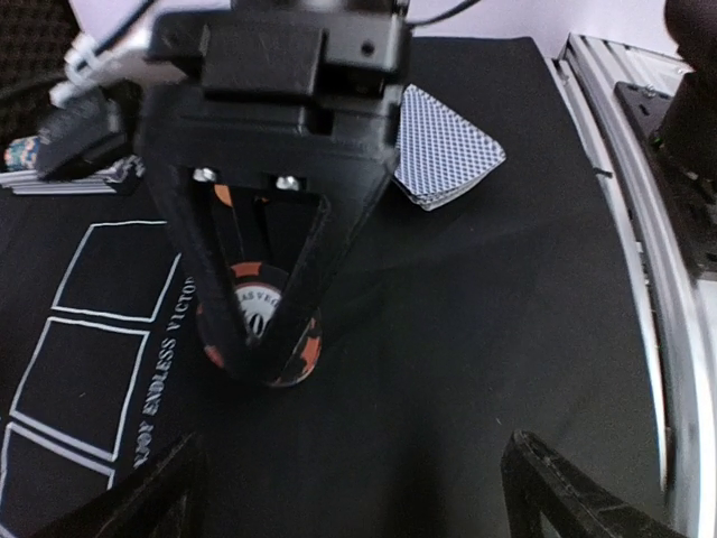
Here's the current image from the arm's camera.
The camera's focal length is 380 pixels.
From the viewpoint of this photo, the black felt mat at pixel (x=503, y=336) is 0.16 m away.
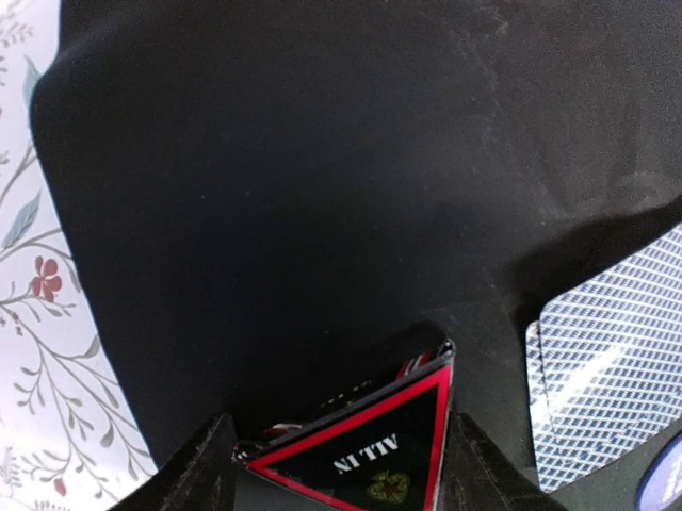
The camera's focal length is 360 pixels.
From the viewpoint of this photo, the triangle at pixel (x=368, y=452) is 0.08 m away.
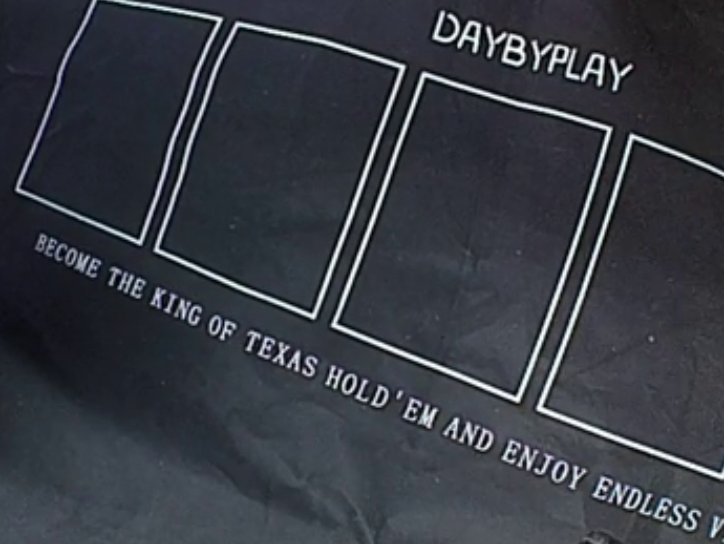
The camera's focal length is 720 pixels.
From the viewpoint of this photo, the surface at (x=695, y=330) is 0.22 m away.
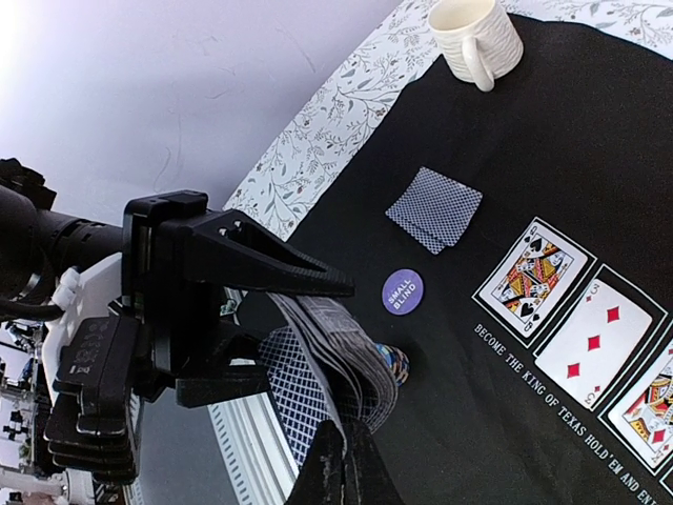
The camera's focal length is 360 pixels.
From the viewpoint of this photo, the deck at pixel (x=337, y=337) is 0.12 m away.
